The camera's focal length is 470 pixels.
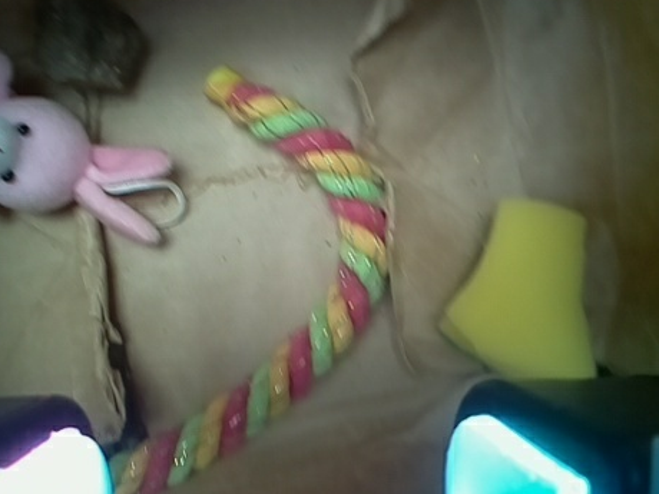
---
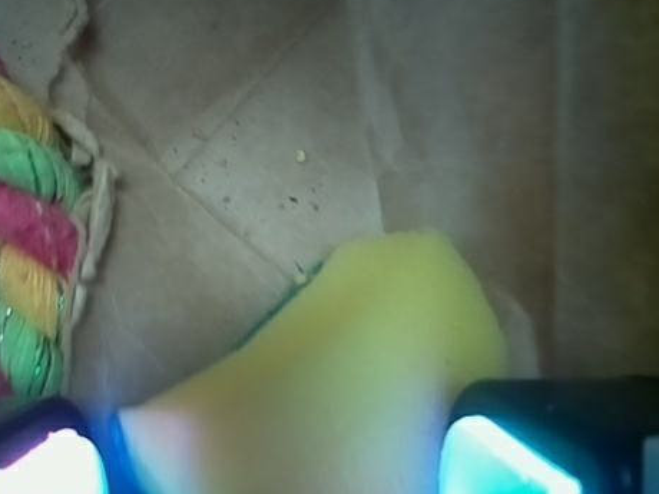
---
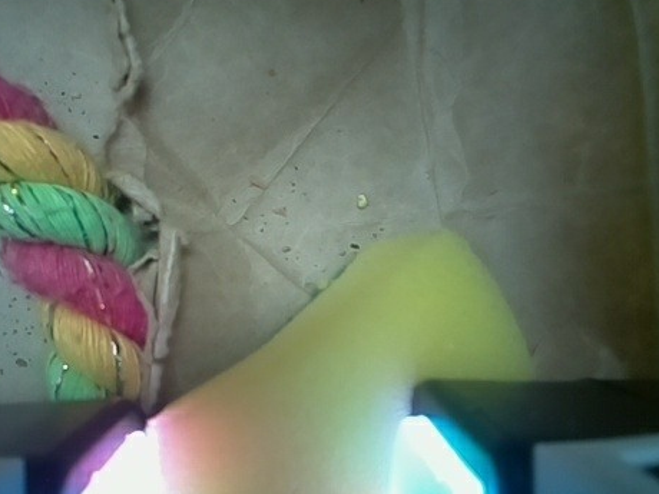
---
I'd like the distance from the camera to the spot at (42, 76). Looking through the camera, the spot at (42, 76) is about 2.7 in away.
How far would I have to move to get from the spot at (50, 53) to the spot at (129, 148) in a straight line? The estimated distance from the spot at (129, 148) to the spot at (50, 53) is 0.8 in.
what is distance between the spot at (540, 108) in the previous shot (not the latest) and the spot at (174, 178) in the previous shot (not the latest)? Taking depth into account, the spot at (540, 108) in the previous shot (not the latest) and the spot at (174, 178) in the previous shot (not the latest) are 2.8 in apart.
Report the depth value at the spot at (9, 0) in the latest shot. The distance from the camera to the spot at (9, 0) in the latest shot comes out to 2.7 in.
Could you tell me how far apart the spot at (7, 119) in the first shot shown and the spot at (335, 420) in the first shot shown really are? A straight line from the spot at (7, 119) in the first shot shown to the spot at (335, 420) in the first shot shown would be 6.2 in long.
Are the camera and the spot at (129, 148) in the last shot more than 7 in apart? no
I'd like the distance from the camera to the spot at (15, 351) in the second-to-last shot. The distance from the camera to the spot at (15, 351) in the second-to-last shot is 2.8 in.
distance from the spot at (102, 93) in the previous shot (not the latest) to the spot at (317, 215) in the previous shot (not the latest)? As the crow flies, the spot at (102, 93) in the previous shot (not the latest) to the spot at (317, 215) in the previous shot (not the latest) is 1.8 in.
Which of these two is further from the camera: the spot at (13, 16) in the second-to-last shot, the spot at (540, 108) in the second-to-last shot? For the spot at (13, 16) in the second-to-last shot versus the spot at (540, 108) in the second-to-last shot, the deeper object is the spot at (540, 108) in the second-to-last shot.
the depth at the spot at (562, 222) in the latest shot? The depth of the spot at (562, 222) in the latest shot is 3.5 in.
